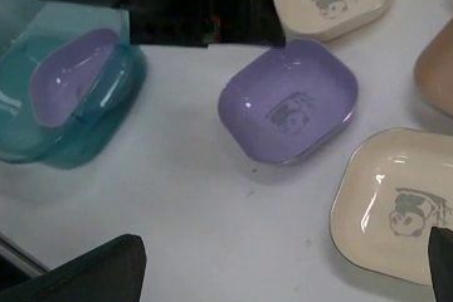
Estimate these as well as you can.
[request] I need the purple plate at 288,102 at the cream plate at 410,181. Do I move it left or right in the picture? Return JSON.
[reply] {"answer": "right"}
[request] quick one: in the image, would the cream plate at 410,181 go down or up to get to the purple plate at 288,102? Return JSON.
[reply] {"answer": "up"}
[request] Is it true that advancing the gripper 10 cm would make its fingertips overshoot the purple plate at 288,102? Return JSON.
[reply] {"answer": false}
